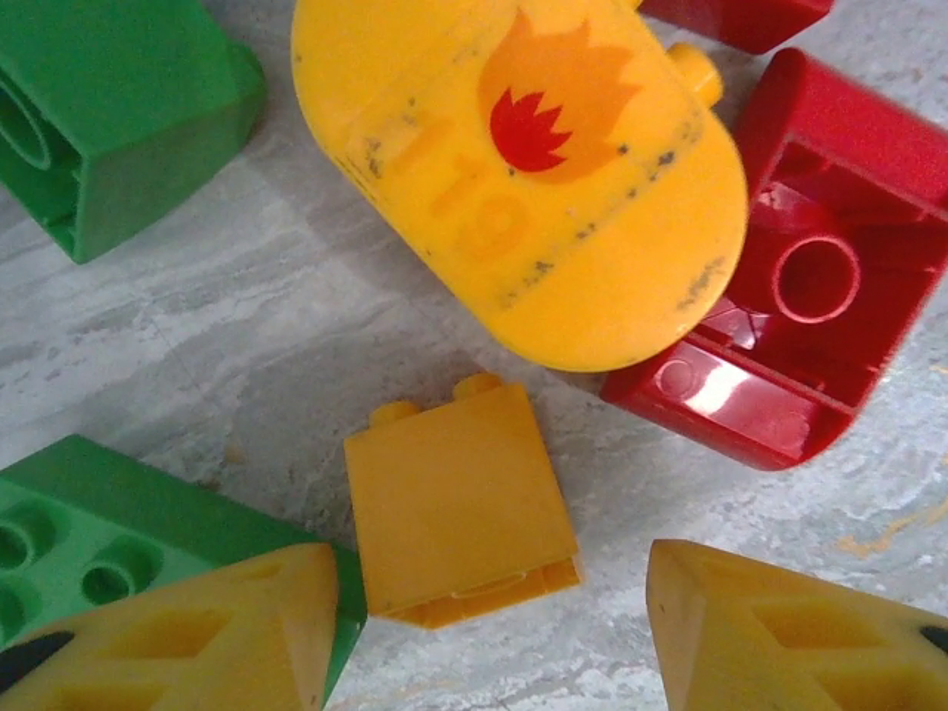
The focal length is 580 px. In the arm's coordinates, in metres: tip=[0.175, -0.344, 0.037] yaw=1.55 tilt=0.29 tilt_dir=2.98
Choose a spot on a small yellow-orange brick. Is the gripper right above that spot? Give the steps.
Small yellow-orange brick: at (461, 511)
Spot straight below the gripper: (489, 574)
Offset right in the image ≈ -0.005 m
Offset up in the image ≈ 0.013 m
Image right, in the arm's axes = (cos(yaw), sin(yaw)) = (cos(1.55), sin(1.55)) = (0.021, 1.000)
Image up, in the arm's axes = (-sin(yaw), cos(yaw)) = (-1.000, 0.021)
Move = offset right × image right + offset up × image up = -0.005 × (0.021, 1.000) + 0.013 × (-1.000, 0.021) = (-0.013, -0.005) m
New position = tip + move = (0.175, -0.344) + (-0.013, -0.005) = (0.162, -0.349) m
Distance to move = √((-0.013)² + (-0.005)²) = 0.014 m
Lined up (within 0.02 m)? 0.014 < 0.02, so yes
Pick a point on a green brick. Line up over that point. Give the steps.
Green brick: at (104, 111)
Spot straight below the gripper: (489, 574)
Offset right in the image ≈ -0.048 m
Offset up in the image ≈ 0.068 m
Image right, in the arm's axes = (cos(yaw), sin(yaw)) = (cos(1.55), sin(1.55)) = (0.021, 1.000)
Image up, in the arm's axes = (-sin(yaw), cos(yaw)) = (-1.000, 0.021)
Move = offset right × image right + offset up × image up = -0.048 × (0.021, 1.000) + 0.068 × (-1.000, 0.021) = (-0.069, -0.047) m
New position = tip + move = (0.175, -0.344) + (-0.069, -0.047) = (0.106, -0.391) m
Distance to move = √((-0.069)² + (-0.047)²) = 0.083 m
Lined up already (within 0.02 m)? 0.083 ≥ 0.02, so no
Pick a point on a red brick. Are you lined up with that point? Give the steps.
Red brick: at (800, 283)
Spot straight below the gripper: (489, 574)
Offset right in the image ≈ 0.047 m
Offset up in the image ≈ 0.047 m
Image right, in the arm's axes = (cos(yaw), sin(yaw)) = (cos(1.55), sin(1.55)) = (0.021, 1.000)
Image up, in the arm's axes = (-sin(yaw), cos(yaw)) = (-1.000, 0.021)
Move = offset right × image right + offset up × image up = 0.047 × (0.021, 1.000) + 0.047 × (-1.000, 0.021) = (-0.046, 0.048) m
New position = tip + move = (0.175, -0.344) + (-0.046, 0.048) = (0.129, -0.296) m
Distance to move = √((-0.046)² + 0.048²) = 0.066 m
Lined up (within 0.02 m)? 0.066 ≥ 0.02, so no
